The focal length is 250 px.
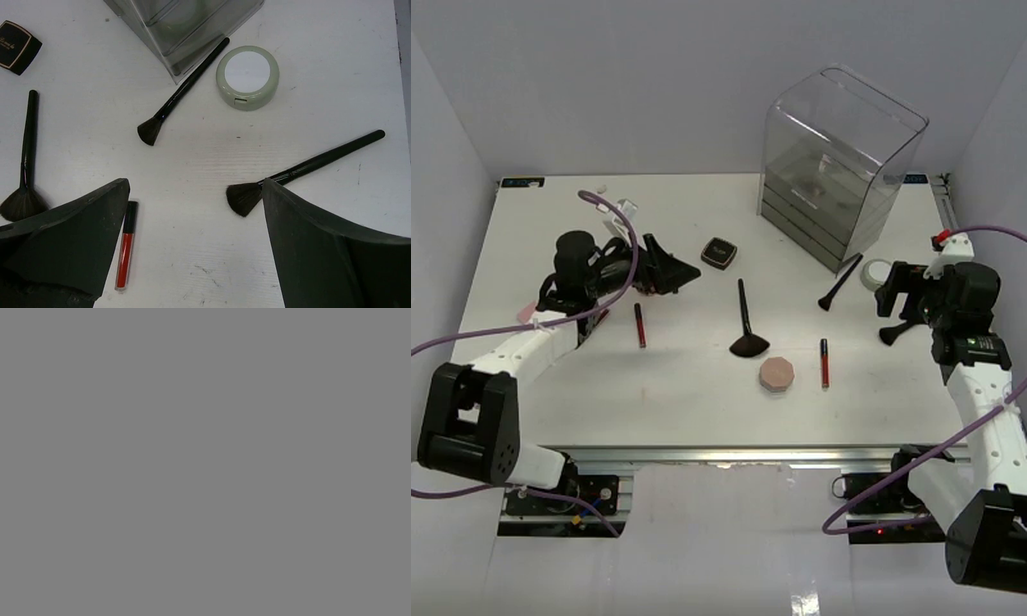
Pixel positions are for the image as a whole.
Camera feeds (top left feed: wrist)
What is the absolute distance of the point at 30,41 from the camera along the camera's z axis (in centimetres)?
36.7

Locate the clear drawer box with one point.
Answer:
(187, 26)

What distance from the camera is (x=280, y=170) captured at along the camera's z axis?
297 millimetres

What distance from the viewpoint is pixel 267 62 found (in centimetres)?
29.2

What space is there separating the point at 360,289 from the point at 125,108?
333 mm

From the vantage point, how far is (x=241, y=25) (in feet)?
1.106

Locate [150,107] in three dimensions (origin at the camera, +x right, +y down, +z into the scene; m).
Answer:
(-0.074, -0.068, 0.337)

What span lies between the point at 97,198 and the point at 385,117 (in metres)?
0.319

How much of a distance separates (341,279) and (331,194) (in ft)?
0.796

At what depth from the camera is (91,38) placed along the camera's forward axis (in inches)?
14.61

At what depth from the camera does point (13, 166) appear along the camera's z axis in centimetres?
35.4

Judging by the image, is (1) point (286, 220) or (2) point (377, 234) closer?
(2) point (377, 234)

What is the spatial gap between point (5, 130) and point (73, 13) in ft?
0.671

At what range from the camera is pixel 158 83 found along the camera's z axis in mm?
341

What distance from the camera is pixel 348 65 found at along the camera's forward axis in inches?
12.04

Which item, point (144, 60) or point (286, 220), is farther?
point (144, 60)

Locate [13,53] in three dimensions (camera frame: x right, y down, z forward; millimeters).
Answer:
(-283, -153, 365)

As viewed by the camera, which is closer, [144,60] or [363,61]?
[363,61]
